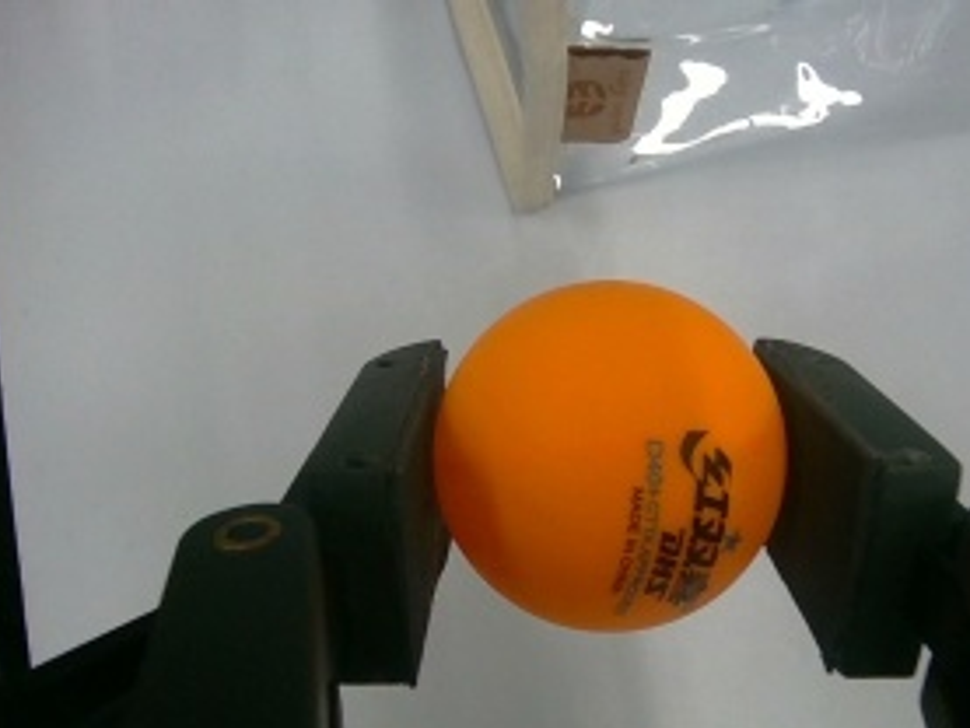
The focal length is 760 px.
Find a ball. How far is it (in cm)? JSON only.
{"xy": [604, 453], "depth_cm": 8.4}
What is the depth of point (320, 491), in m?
0.08
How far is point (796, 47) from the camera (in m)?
0.21
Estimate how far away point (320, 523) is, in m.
0.08
